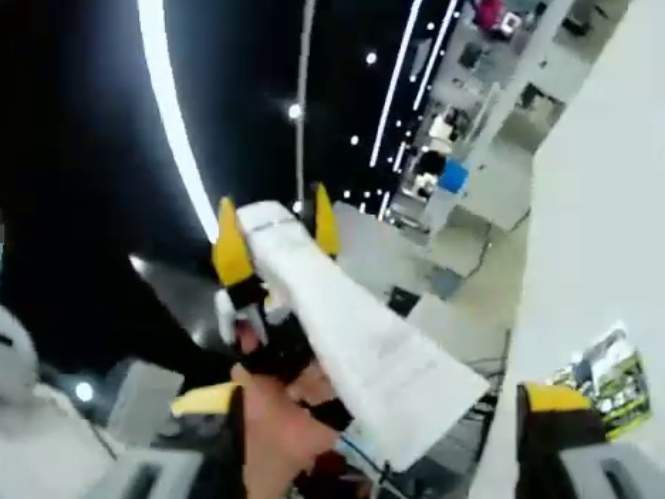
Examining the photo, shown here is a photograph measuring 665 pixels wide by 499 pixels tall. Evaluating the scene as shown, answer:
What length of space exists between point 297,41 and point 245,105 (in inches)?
33.01

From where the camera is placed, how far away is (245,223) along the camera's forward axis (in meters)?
0.181

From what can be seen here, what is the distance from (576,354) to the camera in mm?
312

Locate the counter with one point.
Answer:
[662,175]

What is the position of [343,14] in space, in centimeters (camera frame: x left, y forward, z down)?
(0.7, 269.2, -273.9)

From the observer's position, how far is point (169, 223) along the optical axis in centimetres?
233.4

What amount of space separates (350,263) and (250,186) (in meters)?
2.200

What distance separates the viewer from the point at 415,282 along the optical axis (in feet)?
15.013

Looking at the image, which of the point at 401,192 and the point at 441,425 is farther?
the point at 401,192

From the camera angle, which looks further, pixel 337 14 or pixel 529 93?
pixel 337 14

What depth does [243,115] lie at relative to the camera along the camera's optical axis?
2.530 m

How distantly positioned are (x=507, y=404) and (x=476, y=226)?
11.881 feet

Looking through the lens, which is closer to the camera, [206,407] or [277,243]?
[206,407]

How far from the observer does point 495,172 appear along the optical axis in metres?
2.348

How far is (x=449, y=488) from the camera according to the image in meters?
1.250

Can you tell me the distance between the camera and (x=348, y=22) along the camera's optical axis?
2859 mm

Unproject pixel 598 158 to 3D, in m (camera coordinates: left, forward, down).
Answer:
(-0.558, 0.423, -0.206)

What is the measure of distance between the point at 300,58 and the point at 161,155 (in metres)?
1.625
